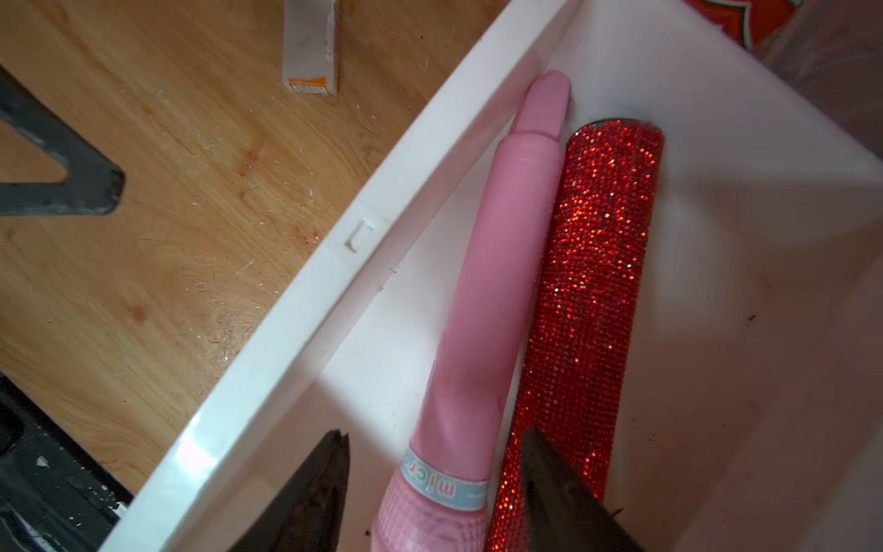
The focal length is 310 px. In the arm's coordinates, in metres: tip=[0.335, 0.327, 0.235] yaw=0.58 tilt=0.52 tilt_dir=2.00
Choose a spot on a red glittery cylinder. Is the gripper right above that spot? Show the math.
Red glittery cylinder: at (593, 263)
Spot straight below the gripper: (431, 414)
Offset right in the image ≈ 0.064 m
Offset up in the image ≈ 0.055 m
Image right, in the arm's axes = (cos(yaw), sin(yaw)) = (cos(0.58), sin(0.58)) = (0.836, 0.548)
Image up, in the arm's axes = (-sin(yaw), cos(yaw)) = (-0.548, 0.836)
Move = offset right * image right + offset up * image up = 0.064 * (0.836, 0.548) + 0.055 * (-0.548, 0.836) = (0.023, 0.081) m
Target = tip + move = (0.335, 0.327) + (0.023, 0.081) = (0.358, 0.408) m
Distance to move = sqrt(0.023^2 + 0.081^2) = 0.084 m
Lined up (within 0.02 m)? 0.084 >= 0.02, so no
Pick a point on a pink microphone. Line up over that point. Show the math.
Pink microphone: at (433, 508)
Spot straight below the gripper: (431, 414)
Offset right in the image ≈ 0.001 m
Offset up in the image ≈ -0.029 m
Image right, in the arm's axes = (cos(yaw), sin(yaw)) = (cos(0.58), sin(0.58)) = (0.836, 0.548)
Image up, in the arm's axes = (-sin(yaw), cos(yaw)) = (-0.548, 0.836)
Move = offset right * image right + offset up * image up = 0.001 * (0.836, 0.548) + (-0.029) * (-0.548, 0.836) = (0.017, -0.024) m
Target = tip + move = (0.335, 0.327) + (0.017, -0.024) = (0.352, 0.303) m
Distance to move = sqrt(0.017^2 + (-0.024)^2) = 0.029 m
Lined up to begin with (within 0.02 m)? 0.029 >= 0.02, so no
